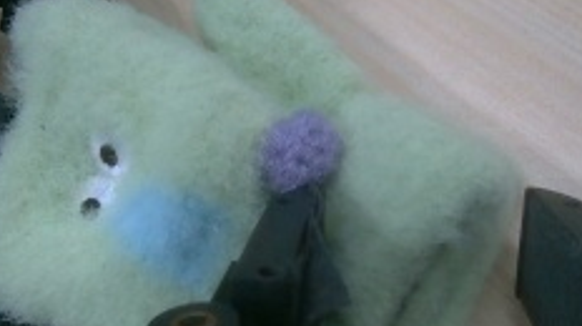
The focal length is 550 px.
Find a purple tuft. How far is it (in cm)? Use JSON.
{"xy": [302, 149], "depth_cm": 9.9}
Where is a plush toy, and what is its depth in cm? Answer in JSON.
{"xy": [169, 126], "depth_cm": 10.8}
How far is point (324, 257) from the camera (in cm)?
8.6
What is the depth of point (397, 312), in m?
0.114
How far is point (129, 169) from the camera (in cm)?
11.1
